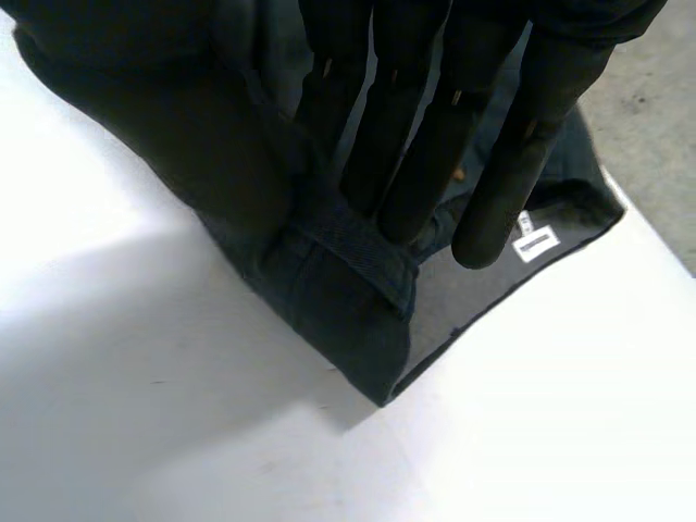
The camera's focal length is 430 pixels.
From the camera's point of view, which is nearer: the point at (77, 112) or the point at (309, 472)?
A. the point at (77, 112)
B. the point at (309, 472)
B. the point at (309, 472)
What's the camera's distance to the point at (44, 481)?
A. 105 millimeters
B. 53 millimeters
A. 105 millimeters
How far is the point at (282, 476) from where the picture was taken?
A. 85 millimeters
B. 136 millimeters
B. 136 millimeters
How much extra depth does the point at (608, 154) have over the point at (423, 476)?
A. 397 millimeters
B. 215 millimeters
A. 397 millimeters
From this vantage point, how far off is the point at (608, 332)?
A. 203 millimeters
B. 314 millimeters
B. 314 millimeters
